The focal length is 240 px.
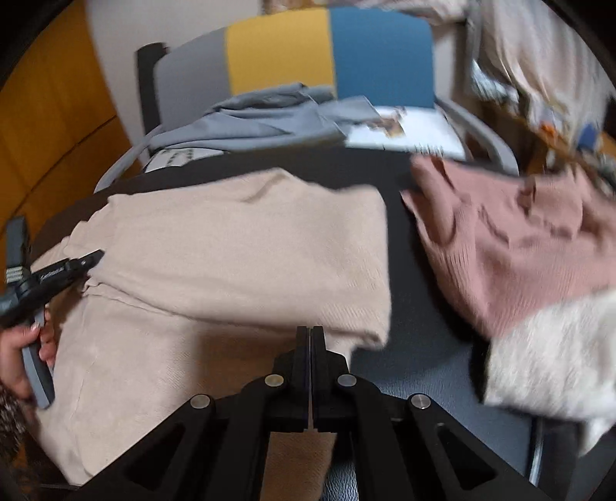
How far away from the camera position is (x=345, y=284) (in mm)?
163

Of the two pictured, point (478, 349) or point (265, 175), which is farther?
point (265, 175)

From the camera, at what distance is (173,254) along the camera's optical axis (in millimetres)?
208

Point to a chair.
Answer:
[277,50]

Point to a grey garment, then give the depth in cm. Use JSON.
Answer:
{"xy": [250, 116], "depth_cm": 62.2}

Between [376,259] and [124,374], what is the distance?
0.741 ft

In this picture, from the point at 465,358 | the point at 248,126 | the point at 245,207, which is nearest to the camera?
the point at 465,358

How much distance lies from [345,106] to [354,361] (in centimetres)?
69.1

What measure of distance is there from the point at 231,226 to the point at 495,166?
0.443 metres

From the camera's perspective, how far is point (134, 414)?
12.4 cm

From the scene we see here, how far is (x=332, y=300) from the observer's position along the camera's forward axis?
0.155 m

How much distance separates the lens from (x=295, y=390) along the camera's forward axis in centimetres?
7.4

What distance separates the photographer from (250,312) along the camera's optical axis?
161 millimetres

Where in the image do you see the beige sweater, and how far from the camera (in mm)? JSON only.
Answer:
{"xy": [231, 247], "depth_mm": 206}

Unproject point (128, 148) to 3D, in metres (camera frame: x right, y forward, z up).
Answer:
(-1.153, 1.058, 0.792)

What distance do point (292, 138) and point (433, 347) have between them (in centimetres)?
58.2

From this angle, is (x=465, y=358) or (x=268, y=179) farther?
(x=268, y=179)

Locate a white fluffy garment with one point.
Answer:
[550, 355]

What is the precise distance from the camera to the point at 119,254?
22.1cm

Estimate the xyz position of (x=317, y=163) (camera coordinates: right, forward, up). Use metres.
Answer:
(0.014, 0.318, 0.154)

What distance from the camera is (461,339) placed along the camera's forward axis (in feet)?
0.490

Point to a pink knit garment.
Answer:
(519, 247)
